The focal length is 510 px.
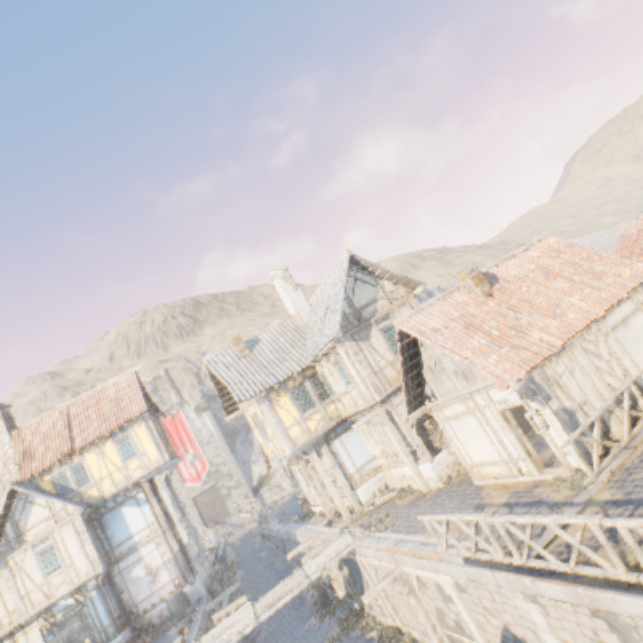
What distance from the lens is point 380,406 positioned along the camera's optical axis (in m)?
21.9

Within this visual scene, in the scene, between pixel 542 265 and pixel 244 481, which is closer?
pixel 542 265

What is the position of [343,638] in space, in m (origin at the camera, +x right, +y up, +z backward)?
(1.07, -12.73, -23.06)

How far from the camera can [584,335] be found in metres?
14.4

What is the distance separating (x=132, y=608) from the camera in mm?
29352

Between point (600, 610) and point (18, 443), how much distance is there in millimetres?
30451

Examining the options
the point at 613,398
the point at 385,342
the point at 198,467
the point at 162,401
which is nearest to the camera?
the point at 613,398

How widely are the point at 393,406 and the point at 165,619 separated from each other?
57.2 ft

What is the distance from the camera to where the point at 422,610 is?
55.4ft

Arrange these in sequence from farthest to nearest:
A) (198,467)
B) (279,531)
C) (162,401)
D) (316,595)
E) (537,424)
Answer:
(162,401)
(198,467)
(279,531)
(316,595)
(537,424)

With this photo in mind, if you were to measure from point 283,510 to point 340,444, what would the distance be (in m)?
18.6

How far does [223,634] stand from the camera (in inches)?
786

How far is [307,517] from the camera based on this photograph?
31.3 m

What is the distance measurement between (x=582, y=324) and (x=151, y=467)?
2422cm

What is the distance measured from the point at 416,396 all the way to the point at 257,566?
24751 millimetres

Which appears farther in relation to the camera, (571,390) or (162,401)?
(162,401)

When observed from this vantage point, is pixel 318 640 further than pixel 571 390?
Yes

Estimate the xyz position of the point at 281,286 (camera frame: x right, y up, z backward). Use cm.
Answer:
(-205, 203, -2773)

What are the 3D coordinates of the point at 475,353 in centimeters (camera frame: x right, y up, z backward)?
(433, -83, -1426)

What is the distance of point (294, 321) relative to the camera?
27.9 metres

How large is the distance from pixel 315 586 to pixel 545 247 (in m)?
20.4

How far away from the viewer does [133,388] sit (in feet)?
105

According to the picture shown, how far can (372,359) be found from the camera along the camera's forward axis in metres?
21.6
